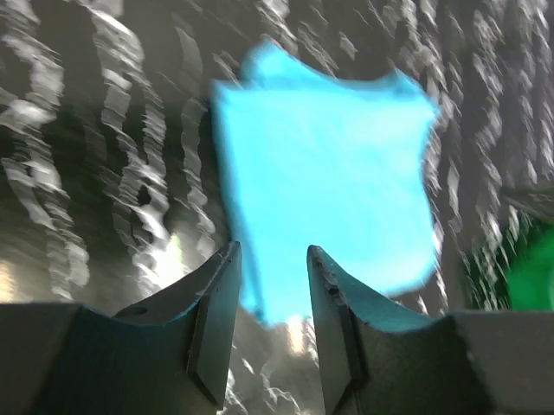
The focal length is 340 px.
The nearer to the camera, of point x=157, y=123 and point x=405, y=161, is point x=157, y=123.
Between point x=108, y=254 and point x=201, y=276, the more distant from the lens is point x=108, y=254.
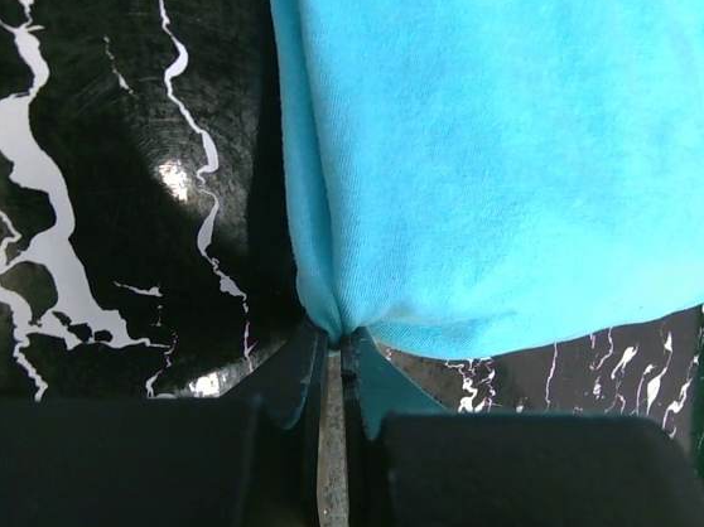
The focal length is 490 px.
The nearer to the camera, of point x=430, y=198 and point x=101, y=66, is point x=101, y=66.
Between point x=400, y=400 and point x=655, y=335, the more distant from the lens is point x=655, y=335.
